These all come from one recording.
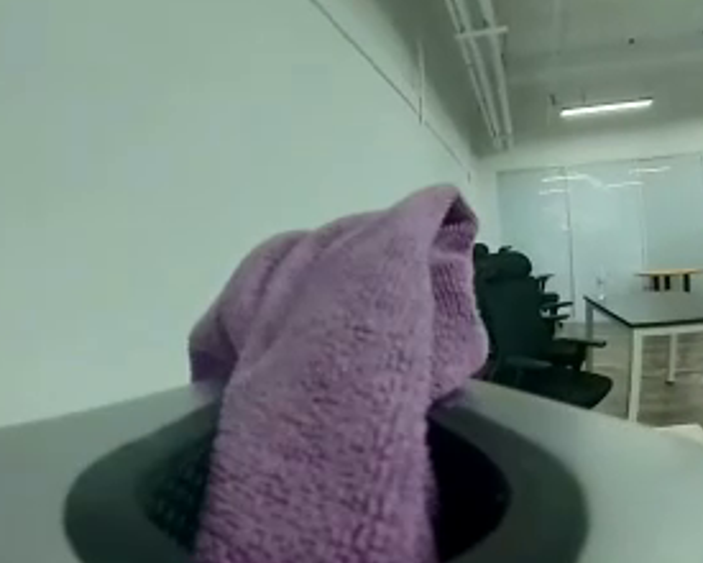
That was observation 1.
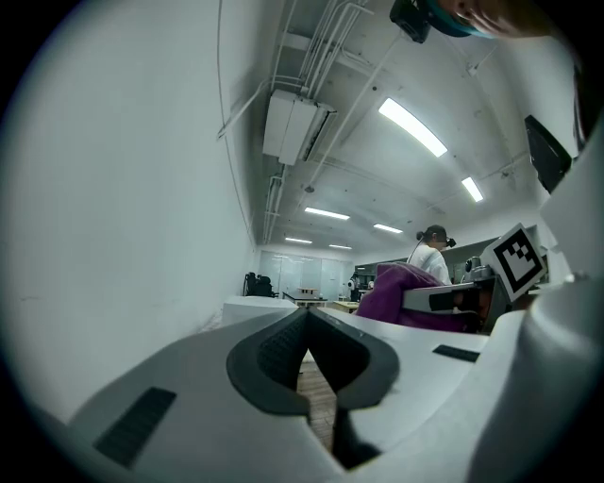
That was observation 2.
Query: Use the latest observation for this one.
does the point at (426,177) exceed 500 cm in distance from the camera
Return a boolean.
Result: false
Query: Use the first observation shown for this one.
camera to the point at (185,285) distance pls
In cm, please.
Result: 78.9 cm
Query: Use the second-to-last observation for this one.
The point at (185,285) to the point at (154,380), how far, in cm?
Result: 20.2 cm
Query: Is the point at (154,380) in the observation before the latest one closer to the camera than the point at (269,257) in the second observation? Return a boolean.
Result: true
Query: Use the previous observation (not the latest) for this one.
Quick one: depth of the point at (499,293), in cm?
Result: 222.7 cm
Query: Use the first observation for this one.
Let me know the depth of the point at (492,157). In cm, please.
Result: 536.2 cm
